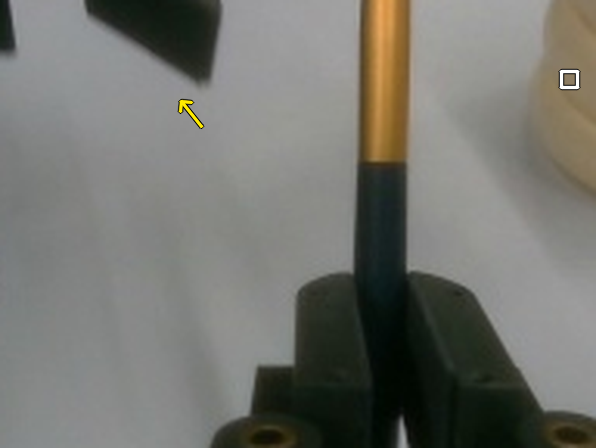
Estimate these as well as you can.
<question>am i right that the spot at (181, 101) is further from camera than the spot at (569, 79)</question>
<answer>Yes</answer>
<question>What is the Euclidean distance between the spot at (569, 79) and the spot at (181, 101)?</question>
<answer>0.177 m</answer>
